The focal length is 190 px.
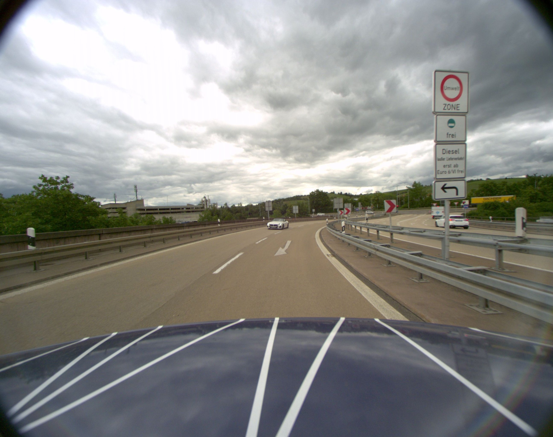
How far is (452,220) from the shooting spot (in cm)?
1935

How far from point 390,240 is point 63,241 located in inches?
516

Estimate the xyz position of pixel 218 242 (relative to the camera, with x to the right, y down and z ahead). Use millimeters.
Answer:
(-3851, 1396, 12556)

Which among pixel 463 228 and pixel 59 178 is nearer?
pixel 59 178

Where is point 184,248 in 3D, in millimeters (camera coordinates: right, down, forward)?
(-4901, 1468, 10266)

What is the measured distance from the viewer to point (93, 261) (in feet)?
23.3

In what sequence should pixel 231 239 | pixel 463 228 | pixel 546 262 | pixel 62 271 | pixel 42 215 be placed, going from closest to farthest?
pixel 546 262
pixel 62 271
pixel 231 239
pixel 42 215
pixel 463 228

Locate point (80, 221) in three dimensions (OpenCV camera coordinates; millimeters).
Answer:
(-17778, 90, 17511)

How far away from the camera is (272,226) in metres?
21.7

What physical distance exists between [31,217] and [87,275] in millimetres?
13661

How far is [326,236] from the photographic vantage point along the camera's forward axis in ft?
48.3

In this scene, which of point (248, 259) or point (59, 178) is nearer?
point (248, 259)

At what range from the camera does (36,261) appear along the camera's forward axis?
5.12 metres

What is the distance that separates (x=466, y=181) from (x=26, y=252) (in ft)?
34.7

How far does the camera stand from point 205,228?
55.4 ft

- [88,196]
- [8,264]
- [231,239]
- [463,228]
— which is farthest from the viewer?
[463,228]

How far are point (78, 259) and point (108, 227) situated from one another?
15.6m

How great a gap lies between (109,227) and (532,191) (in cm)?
8822

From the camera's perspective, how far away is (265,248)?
1030cm

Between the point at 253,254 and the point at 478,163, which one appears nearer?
the point at 478,163

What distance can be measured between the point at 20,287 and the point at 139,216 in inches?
2785

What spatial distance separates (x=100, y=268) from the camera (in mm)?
6255

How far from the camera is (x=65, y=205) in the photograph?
17501 millimetres
